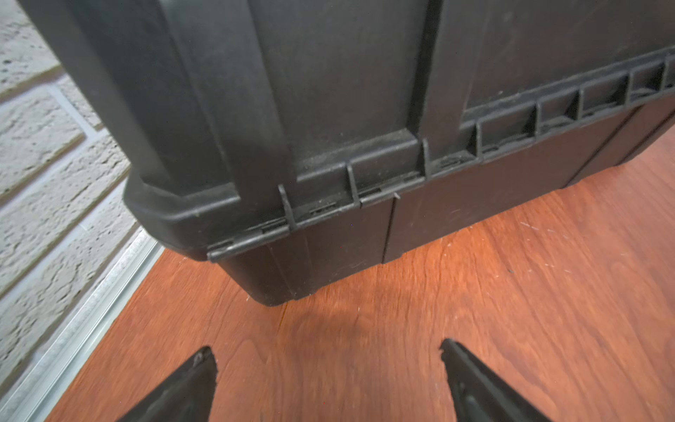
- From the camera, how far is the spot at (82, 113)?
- It's roughly 0.210 meters from the lens.
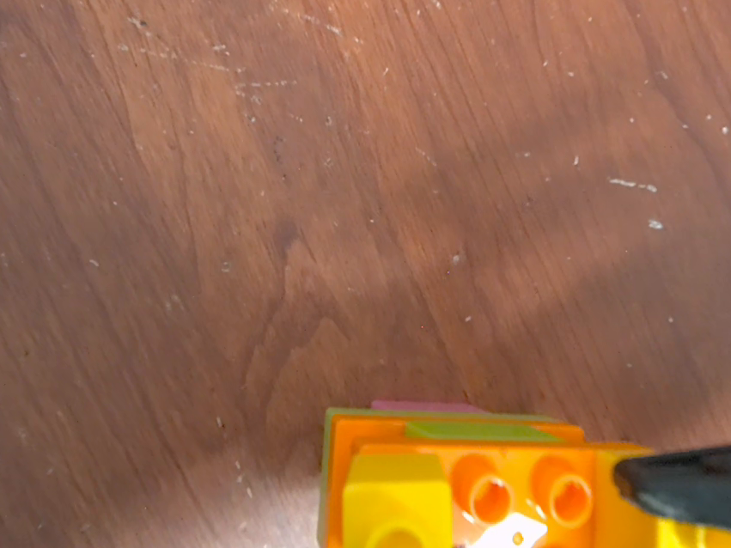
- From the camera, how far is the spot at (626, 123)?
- It's roughly 0.195 meters from the lens.
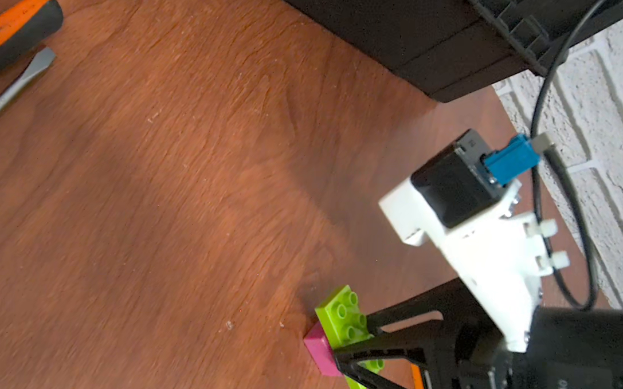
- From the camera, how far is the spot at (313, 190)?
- It's roughly 0.321 meters from the lens.
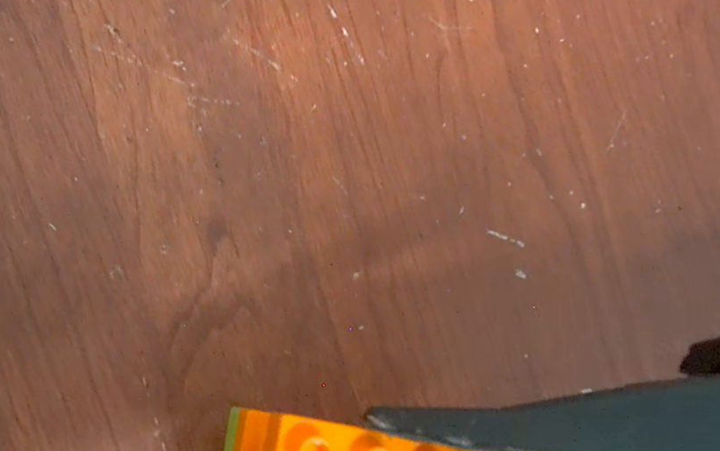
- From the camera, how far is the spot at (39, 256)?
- It's roughly 0.172 meters from the lens.
